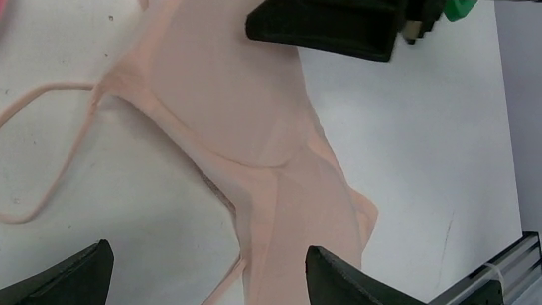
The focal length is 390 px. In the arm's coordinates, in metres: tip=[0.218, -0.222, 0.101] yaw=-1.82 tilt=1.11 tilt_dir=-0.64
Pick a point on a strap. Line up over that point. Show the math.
Strap: at (58, 86)
Where the gripper would land: (117, 248)
Error right in the picture ≈ -0.037 m
Error up in the picture ≈ 0.085 m
Picture right, in the arm's axes = (cos(yaw), sin(yaw)) = (cos(-1.82), sin(-1.82)) = (-0.247, -0.969)
Picture up, in the arm's axes = (-sin(yaw), cos(yaw)) = (0.969, -0.247)
Move = error right · picture right + error up · picture up = -0.037 · (-0.247, -0.969) + 0.085 · (0.969, -0.247) = (0.092, 0.015) m
New position = tip + move = (0.218, -0.222) + (0.092, 0.015) = (0.310, -0.207) m
Length of the move = √(0.092² + 0.015²) = 0.093 m
Lined up already (within 0.02 m)? 0.093 ≥ 0.02, so no
